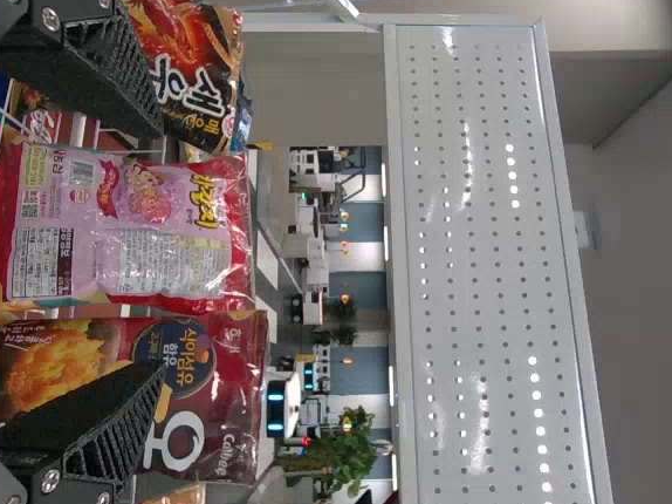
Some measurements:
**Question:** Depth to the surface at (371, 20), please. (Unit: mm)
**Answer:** Its depth is about 530mm.

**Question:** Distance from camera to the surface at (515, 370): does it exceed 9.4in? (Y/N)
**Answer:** Y

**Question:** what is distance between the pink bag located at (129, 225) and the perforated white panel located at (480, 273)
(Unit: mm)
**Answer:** It comes to 332mm.

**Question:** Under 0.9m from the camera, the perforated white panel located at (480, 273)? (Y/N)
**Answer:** Y

